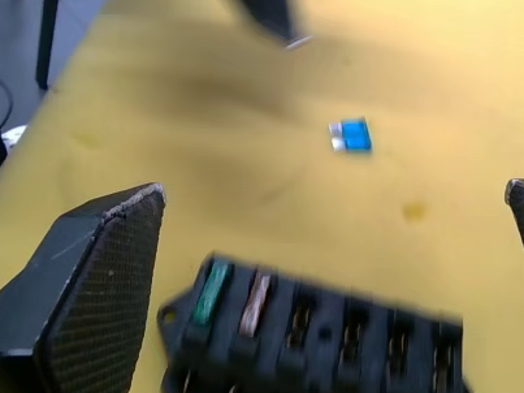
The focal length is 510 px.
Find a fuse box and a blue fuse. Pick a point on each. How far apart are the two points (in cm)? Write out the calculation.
Fuse box: pixel (319, 348), depth ≈ 15.4 cm
Blue fuse: pixel (354, 134), depth ≈ 25.3 cm
Difference across the image ≈ 7.3 cm
Depth difference = 25.3 − 15.4 = 9.9 cm
Distance = √(difference across the image² + depth difference²) = √(7.3² + 9.9²) = 12.3 cm
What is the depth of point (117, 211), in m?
0.08
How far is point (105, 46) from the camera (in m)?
0.28
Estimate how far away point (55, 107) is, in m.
0.24
